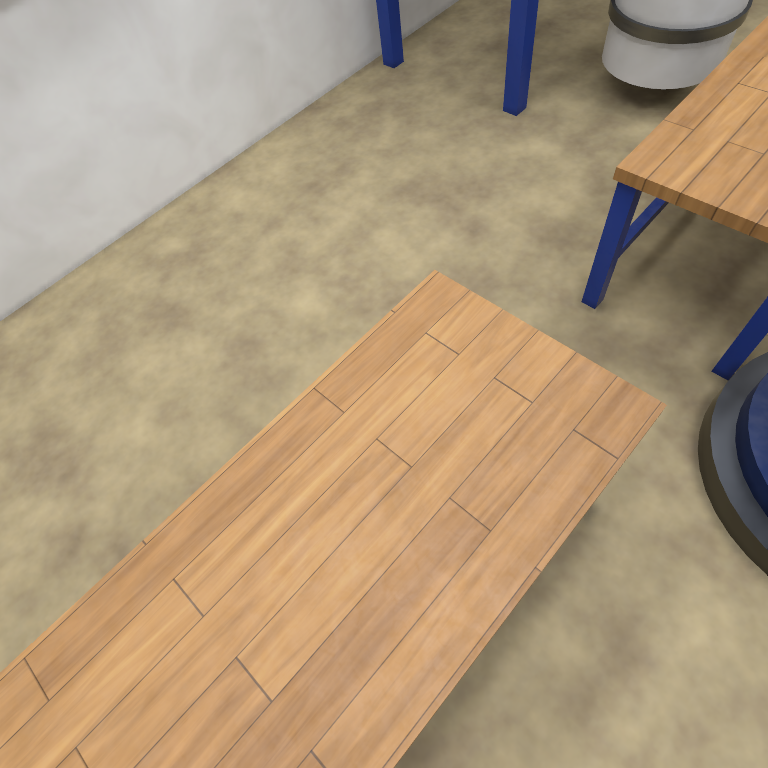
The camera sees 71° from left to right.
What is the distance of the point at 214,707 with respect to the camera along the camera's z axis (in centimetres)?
109.3

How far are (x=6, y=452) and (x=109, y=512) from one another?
0.644 meters

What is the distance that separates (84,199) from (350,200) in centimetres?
139.6

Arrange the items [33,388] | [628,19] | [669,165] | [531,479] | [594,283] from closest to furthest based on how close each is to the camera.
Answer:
[531,479] < [669,165] < [594,283] < [33,388] < [628,19]

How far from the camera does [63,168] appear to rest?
263.3cm

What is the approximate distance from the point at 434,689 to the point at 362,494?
439mm

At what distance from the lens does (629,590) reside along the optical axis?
5.883 feet

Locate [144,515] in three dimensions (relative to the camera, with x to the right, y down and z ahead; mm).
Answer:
(-964, 530, 2143)

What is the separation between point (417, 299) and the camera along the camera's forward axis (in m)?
1.585

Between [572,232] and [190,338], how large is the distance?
1.960 metres

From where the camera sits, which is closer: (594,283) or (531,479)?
(531,479)

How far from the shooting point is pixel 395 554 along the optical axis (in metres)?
1.208

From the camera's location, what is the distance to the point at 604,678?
65.85 inches

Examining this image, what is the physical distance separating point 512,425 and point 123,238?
8.710 ft

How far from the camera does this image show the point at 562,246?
2.617 metres

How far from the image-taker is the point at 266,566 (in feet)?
4.032

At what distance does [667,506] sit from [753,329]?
703 mm

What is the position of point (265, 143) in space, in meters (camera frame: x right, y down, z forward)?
(-0.746, -1.514, 3.350)

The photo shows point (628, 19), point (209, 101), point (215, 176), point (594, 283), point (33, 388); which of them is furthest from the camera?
point (215, 176)

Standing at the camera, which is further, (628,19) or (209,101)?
(209,101)

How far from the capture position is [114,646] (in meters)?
1.177

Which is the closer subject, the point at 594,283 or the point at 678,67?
the point at 594,283

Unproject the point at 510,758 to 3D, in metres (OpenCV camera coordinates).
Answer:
(0.380, 1.124, 1.596)
